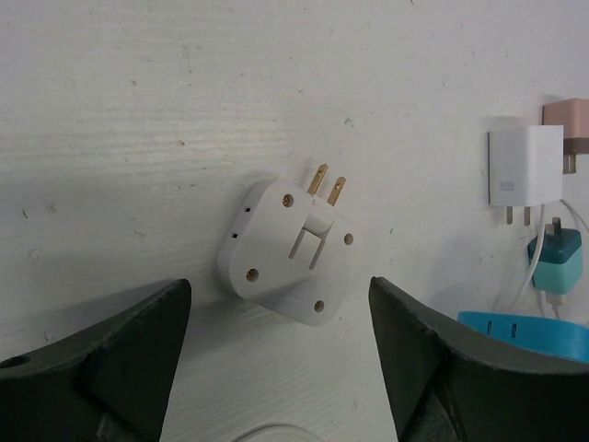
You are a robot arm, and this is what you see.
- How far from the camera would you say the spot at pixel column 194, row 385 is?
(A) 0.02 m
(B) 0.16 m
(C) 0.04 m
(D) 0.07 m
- (B)
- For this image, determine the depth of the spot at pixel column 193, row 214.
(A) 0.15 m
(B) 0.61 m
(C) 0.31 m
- (A)
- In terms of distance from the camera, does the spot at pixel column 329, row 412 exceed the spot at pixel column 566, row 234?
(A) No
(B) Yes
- (A)
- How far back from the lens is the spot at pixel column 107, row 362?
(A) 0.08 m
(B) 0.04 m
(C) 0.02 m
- (A)
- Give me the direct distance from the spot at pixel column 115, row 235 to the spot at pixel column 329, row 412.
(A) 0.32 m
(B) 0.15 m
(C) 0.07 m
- (B)
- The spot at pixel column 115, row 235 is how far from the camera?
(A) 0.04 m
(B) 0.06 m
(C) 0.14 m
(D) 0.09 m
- (C)
